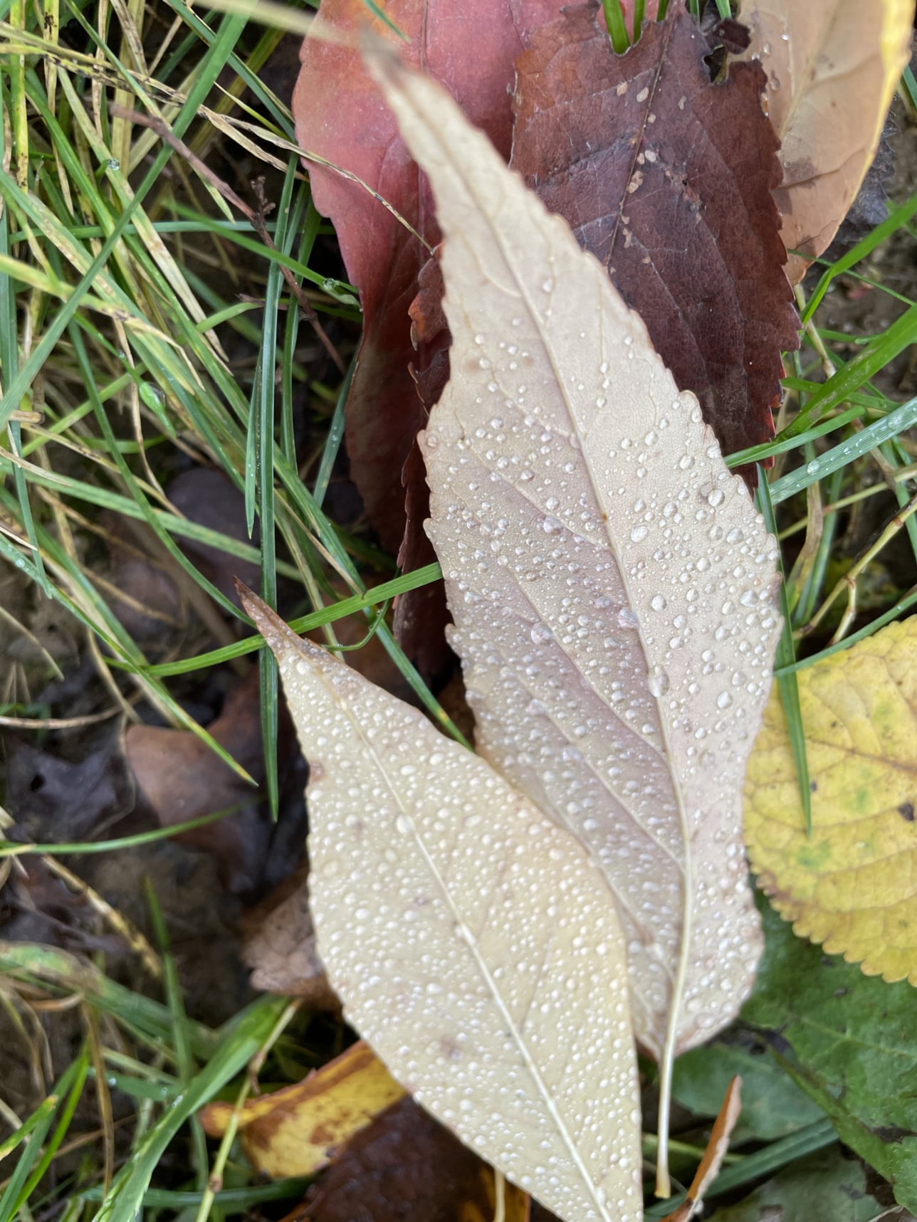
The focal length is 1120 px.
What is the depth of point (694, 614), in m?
0.10
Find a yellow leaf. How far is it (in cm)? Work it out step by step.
Location: (311, 1114)
Endpoints: (211, 1134), (391, 1078)
Apparent span = sqrt((391 - 211)^2 + (1134 - 1078)^2) = 189 px
Real span: about 2.0 cm
Distance = focal length * real span / apparent span = 1120 * 2.0 / 189 = 11.9 cm
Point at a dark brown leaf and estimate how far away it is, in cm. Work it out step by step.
Location: (286, 946)
Endpoints: (273, 893), (315, 1008)
Apparent span = sqrt((315 - 273)^2 + (1008 - 893)^2) = 122 px
Real span: about 1.3 cm
Distance = focal length * real span / apparent span = 1120 * 1.3 / 122 = 11.9 cm
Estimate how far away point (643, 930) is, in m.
0.11
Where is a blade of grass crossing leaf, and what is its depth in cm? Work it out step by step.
Location: (267, 497)
Endpoints: (272, 810), (291, 165)
Apparent span = sqrt((291 - 272)^2 + (810 - 165)^2) = 645 px
Real span: about 6.5 cm
Distance = focal length * real span / apparent span = 1120 * 6.5 / 645 = 11.3 cm
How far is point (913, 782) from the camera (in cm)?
11.4
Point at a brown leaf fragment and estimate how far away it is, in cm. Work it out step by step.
Location: (211, 785)
Endpoints: (191, 731), (250, 889)
Apparent span = sqrt((250 - 191)^2 + (889 - 731)^2) = 169 px
Real span: about 2.0 cm
Distance = focal length * real span / apparent span = 1120 * 2.0 / 169 = 13.3 cm
